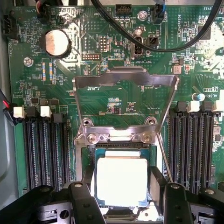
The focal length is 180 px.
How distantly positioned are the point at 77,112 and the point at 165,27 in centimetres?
10.1

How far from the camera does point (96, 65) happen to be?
6.00 inches

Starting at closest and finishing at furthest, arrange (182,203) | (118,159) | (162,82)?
1. (182,203)
2. (162,82)
3. (118,159)

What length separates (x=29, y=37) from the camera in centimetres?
14.8

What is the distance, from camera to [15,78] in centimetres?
15.0

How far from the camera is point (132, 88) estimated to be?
156 millimetres

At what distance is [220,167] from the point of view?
0.17 metres

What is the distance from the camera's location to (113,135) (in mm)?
153

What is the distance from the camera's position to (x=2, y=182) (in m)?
0.14

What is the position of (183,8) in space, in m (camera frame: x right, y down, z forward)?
(0.058, -0.084, 0.151)

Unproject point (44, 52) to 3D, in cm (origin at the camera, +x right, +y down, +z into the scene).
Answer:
(-5.5, -4.9, 14.9)

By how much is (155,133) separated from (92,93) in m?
0.06

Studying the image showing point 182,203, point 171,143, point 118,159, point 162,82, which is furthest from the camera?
point 171,143

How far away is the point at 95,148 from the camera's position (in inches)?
6.07

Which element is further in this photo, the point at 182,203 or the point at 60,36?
the point at 60,36

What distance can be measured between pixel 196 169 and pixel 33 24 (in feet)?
0.60

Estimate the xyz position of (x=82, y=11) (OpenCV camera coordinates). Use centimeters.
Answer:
(-2.4, -8.1, 14.8)

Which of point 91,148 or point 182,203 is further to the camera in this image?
point 91,148

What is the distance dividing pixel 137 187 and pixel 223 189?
3.32 inches

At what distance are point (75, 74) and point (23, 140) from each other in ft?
0.24

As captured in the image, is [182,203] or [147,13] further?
[147,13]

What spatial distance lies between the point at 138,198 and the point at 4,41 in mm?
161

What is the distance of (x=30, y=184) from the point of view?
0.517ft
